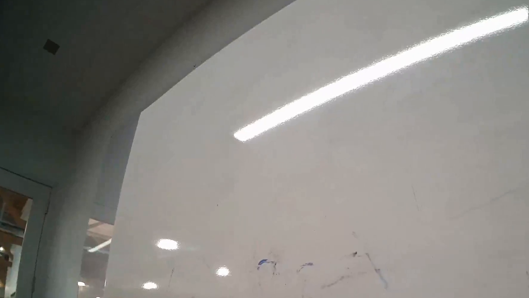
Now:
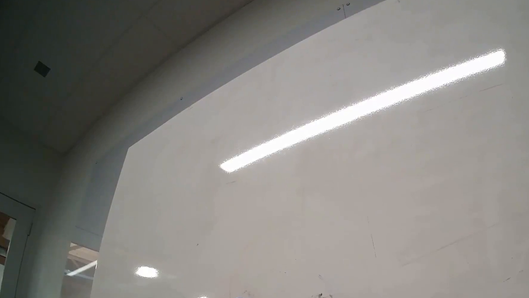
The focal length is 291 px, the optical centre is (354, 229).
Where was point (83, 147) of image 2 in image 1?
[94, 128]
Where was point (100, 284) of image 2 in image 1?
[117, 259]
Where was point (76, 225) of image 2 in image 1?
[90, 205]
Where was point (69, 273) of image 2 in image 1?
[90, 249]
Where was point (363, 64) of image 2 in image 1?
[391, 11]
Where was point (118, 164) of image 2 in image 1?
[130, 142]
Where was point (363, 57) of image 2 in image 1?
[391, 4]
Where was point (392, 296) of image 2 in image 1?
[437, 254]
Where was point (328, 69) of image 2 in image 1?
[352, 18]
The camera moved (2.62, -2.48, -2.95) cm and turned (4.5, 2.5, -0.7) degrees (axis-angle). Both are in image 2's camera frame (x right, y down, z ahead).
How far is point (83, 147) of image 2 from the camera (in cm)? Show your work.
Match in image 1: (94, 128)
Lens distortion: too large to triangulate
Depth by eye: about 215.4 cm
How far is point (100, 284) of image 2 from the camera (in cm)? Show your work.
Match in image 1: (117, 259)
Lens distortion: too large to triangulate
Depth by eye: about 57.5 cm
